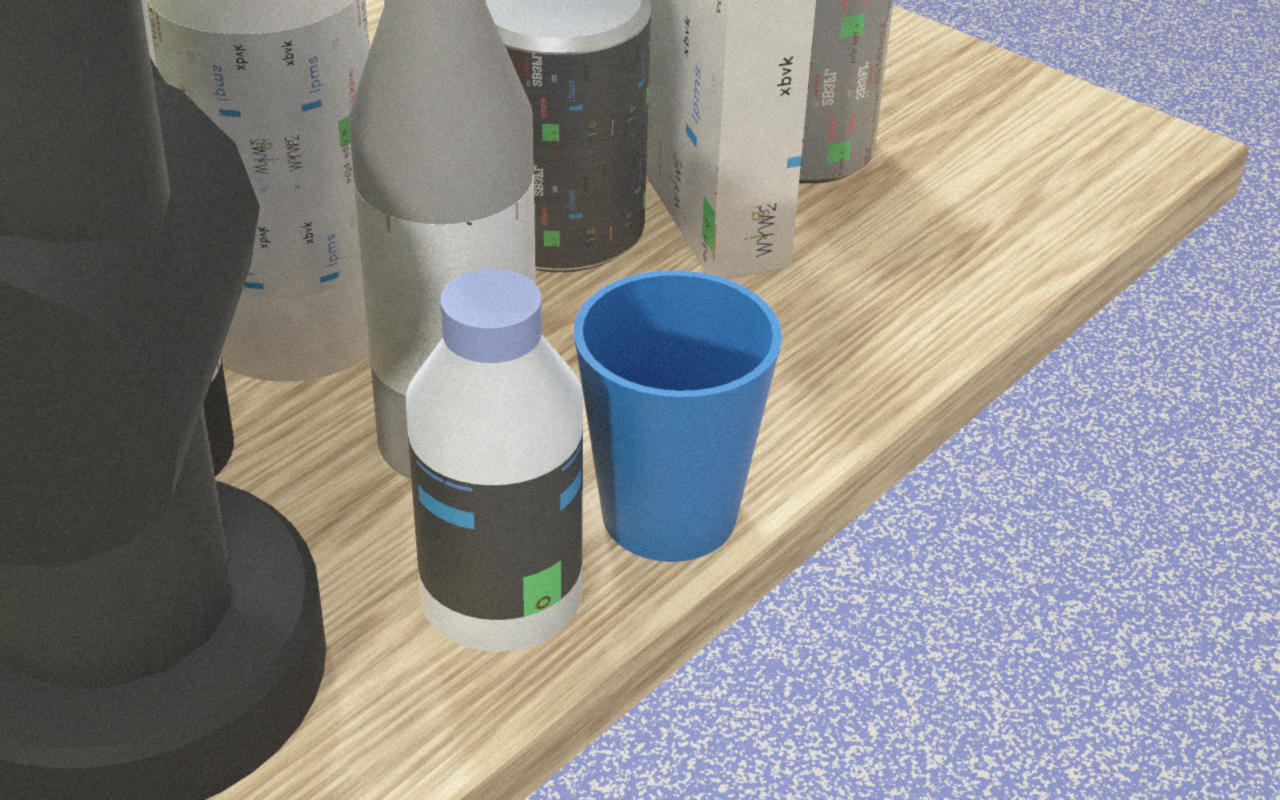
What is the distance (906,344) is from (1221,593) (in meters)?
1.32

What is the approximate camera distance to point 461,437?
546 mm

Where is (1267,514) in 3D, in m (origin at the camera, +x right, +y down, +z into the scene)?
(0.698, 0.127, 2.026)

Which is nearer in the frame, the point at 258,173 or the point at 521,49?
the point at 258,173

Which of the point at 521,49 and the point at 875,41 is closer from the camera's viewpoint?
the point at 521,49

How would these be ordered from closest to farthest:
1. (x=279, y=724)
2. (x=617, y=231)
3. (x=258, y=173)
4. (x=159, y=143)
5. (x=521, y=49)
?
(x=159, y=143)
(x=279, y=724)
(x=258, y=173)
(x=521, y=49)
(x=617, y=231)

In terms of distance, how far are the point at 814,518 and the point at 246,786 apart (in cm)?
22.7

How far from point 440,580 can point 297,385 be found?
0.15 metres

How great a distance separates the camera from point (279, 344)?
2.279 feet

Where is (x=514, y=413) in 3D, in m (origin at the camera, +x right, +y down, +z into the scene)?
(-0.038, 0.004, 0.545)

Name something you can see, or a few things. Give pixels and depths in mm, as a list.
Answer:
- bottle [496, 469]: 550 mm

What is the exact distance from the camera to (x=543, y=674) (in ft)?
1.95

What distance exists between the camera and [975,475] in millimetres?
2065

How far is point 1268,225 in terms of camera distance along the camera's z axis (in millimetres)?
2474

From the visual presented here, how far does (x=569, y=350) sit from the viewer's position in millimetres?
726

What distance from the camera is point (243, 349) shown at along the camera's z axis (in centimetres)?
69.9

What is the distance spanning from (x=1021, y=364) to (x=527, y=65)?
0.783 feet

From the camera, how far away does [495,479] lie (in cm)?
55.2
